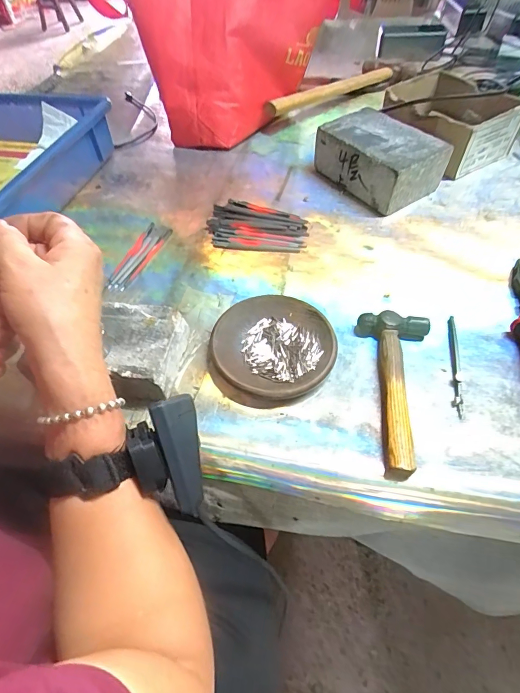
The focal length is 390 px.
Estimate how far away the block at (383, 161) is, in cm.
52.5
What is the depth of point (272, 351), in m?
0.355
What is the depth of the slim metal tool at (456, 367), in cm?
35.2
